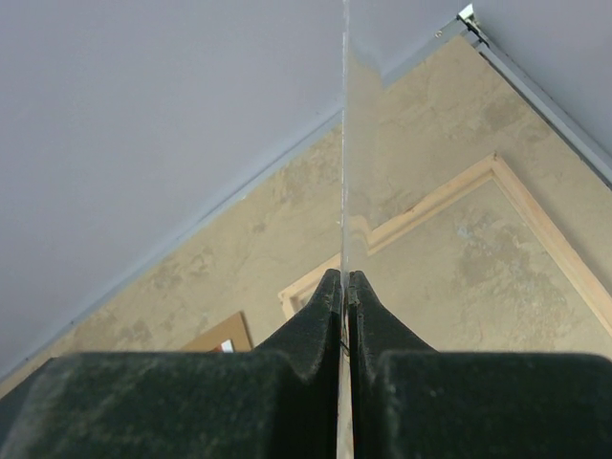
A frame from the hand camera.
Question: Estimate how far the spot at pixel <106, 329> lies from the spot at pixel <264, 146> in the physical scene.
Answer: Approximately 42.9 cm.

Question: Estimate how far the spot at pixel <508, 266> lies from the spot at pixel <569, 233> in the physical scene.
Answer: Approximately 7.3 cm.

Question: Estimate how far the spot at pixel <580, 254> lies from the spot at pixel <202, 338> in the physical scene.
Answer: Approximately 52.1 cm.

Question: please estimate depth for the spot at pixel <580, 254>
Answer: 41.0 cm, roughly.

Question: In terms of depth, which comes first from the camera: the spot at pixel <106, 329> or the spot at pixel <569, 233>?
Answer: The spot at pixel <569, 233> sits closer.

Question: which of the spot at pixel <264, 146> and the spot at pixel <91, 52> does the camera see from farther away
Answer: The farther one is the spot at pixel <264, 146>.

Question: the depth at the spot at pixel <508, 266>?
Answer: Estimated at 44.5 cm.

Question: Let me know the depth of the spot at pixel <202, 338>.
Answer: It's roughly 64.1 cm from the lens.

